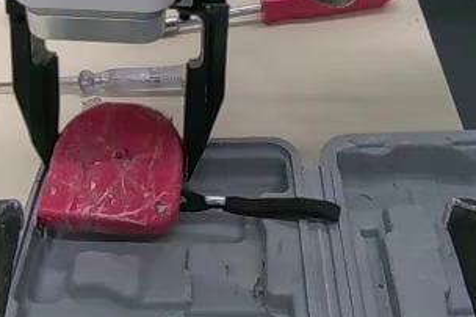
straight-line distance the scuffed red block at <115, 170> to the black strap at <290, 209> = 7.4 centimetres
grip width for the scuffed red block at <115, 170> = 5.6 centimetres
